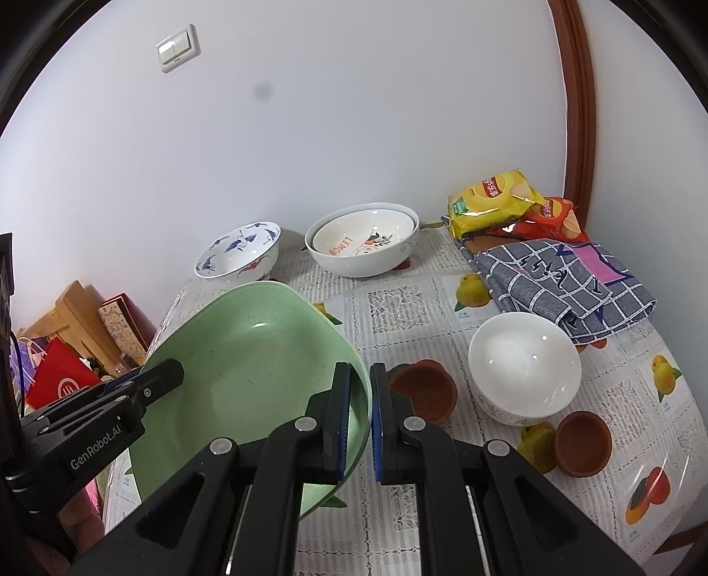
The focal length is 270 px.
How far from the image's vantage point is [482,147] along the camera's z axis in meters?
0.460

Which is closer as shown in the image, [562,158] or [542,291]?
[542,291]

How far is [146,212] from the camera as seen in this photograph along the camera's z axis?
1.591 ft

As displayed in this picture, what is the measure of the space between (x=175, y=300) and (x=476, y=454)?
65.7 cm

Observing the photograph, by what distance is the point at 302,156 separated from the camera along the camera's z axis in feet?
1.530

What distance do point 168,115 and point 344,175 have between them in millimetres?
415

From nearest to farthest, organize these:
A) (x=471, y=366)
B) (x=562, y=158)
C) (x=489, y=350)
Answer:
(x=471, y=366) < (x=489, y=350) < (x=562, y=158)

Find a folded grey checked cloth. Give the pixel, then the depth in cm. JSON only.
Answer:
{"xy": [567, 284], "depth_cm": 31.5}

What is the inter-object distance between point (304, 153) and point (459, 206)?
0.309 metres

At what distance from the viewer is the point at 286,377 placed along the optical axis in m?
0.145

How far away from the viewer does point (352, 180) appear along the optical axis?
50.5cm

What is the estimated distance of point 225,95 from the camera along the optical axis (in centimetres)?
36.3

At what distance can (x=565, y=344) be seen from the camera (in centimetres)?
22.3

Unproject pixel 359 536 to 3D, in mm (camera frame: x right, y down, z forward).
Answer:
(0, 212, 180)

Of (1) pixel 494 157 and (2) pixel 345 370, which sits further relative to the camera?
(1) pixel 494 157

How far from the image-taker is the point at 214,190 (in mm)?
485

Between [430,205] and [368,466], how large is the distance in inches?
19.62

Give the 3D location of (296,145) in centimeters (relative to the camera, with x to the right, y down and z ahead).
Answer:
(-12.1, -30.0, 45.0)

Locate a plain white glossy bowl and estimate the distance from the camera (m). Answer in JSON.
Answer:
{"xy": [525, 363], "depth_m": 0.260}
